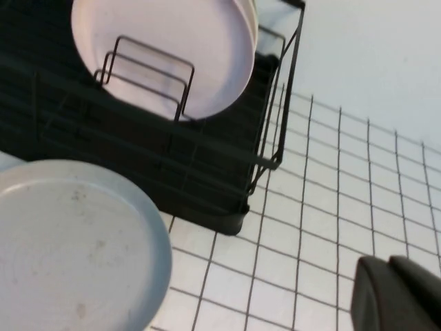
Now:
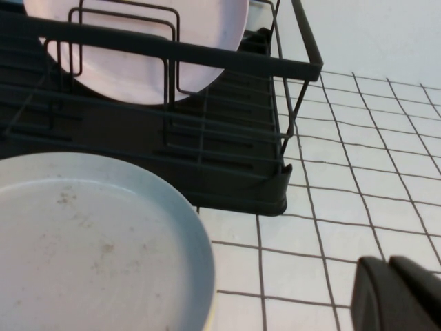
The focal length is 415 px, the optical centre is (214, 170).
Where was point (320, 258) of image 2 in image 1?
[251, 277]
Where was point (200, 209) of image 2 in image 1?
[175, 219]
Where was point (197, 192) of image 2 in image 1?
[176, 207]
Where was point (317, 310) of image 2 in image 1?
[234, 316]
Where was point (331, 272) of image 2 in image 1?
[254, 289]
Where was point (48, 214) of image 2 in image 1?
[64, 207]
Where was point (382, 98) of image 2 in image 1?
[355, 140]
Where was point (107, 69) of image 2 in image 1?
[130, 80]
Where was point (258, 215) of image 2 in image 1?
[216, 232]
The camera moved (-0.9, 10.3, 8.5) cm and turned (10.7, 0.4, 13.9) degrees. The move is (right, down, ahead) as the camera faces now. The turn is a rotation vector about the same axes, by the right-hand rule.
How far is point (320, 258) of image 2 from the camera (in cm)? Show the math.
Same point in image 1: (251, 277)
Lens distortion: small
Corrected for the turn = (251, 277) rotated by (-10.7, -0.4, -13.9) degrees = (287, 351)
Disparity in y = 351 − 258 = 93 px
Pixels from centre = 351 − 170 = 181 px
Depth = (focal length × move down − pixels from centre × move ahead) ÷ disparity = (415 × 10.3 − 181 × 8.5) ÷ 93 = (4274.5 − 1538.5) ÷ 93 = 2736 ÷ 93 = 29.4 cm
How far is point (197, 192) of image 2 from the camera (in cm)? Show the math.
Same point in image 1: (176, 207)
Lens distortion: small
Corrected for the turn = (176, 207) rotated by (-10.7, -0.4, -13.9) degrees = (192, 296)
Disparity in y = 296 − 192 = 104 px
Pixels from centre = 296 − 170 = 126 px
Depth = (focal length × move down − pixels from centre × move ahead) ÷ disparity = (415 × 10.3 − 126 × 8.5) ÷ 104 = (4274.5 − 1071) ÷ 104 = 3203.5 ÷ 104 = 30.8 cm
